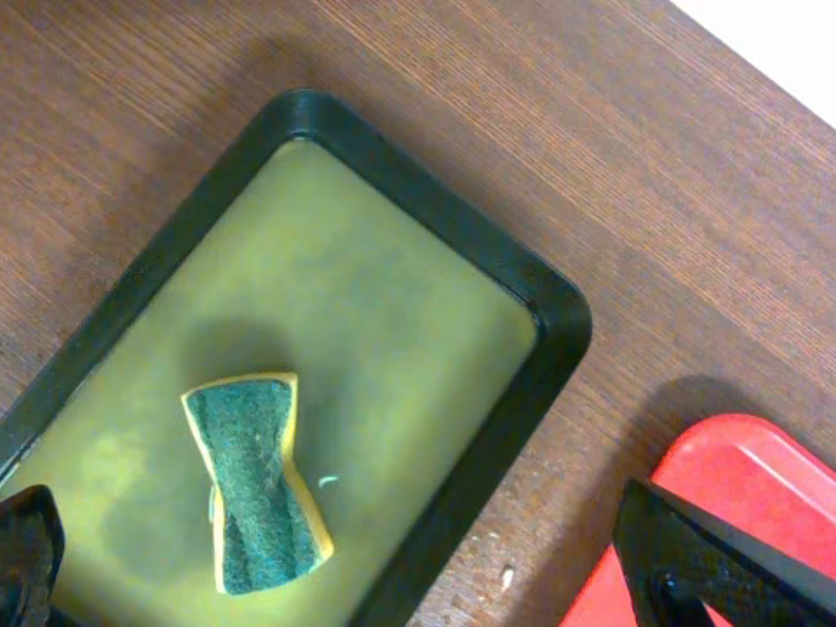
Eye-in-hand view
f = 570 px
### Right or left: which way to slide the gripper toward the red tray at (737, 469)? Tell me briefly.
I'd say right.

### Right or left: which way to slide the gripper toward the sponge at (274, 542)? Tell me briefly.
I'd say left.

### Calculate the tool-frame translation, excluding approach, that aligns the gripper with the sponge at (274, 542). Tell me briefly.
It's 0.030 metres left and 0.127 metres down.

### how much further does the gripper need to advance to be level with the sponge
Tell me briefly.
0.108 metres in the pointing direction.

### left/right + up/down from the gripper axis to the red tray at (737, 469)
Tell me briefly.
Move 0.222 metres right and 0.144 metres down.

